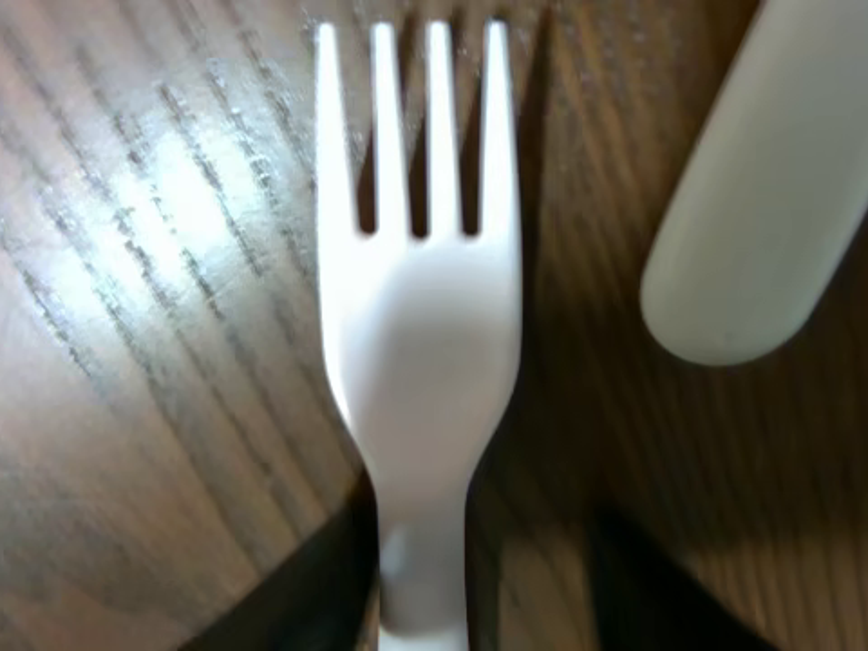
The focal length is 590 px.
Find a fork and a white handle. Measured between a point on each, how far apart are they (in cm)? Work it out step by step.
Fork: at (420, 295), depth ≈ 7.3 cm
White handle: at (420, 536), depth ≈ 8.6 cm
Offset in the image plane ≈ 3.5 cm
Depth offset = 8.6 - 7.3 = 1.3 cm
Distance = sqrt(offset in the image plane^2 + depth offset^2) = sqrt(3.5^2 + 1.3^2) = 3.7 cm
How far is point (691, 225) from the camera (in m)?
0.072
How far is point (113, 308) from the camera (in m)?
0.080
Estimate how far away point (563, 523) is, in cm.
9.6
